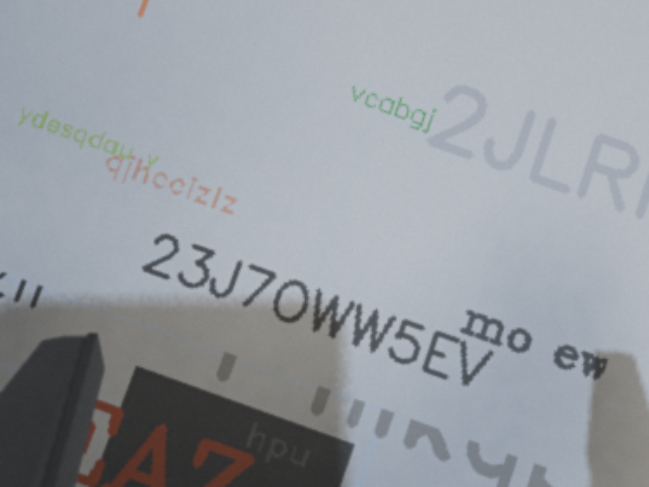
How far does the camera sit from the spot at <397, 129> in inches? 6.6
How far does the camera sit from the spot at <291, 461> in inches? 6.3
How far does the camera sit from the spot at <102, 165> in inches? 6.5
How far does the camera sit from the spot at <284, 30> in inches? 6.6
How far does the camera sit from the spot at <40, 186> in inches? 6.5
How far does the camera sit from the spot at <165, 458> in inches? 6.3
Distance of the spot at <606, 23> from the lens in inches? 6.7
